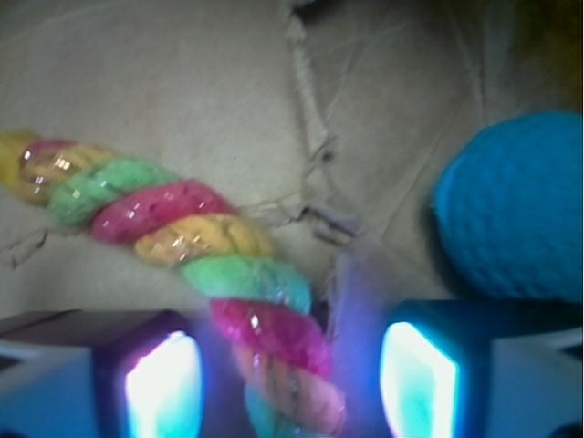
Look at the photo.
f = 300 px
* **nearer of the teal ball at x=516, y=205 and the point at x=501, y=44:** the teal ball at x=516, y=205
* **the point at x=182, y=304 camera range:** 6.5 centimetres
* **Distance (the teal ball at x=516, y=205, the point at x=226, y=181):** 5.6 centimetres
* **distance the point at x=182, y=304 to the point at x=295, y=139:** 4.5 centimetres
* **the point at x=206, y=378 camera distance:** 6.3 centimetres
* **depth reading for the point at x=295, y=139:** 7.1 centimetres
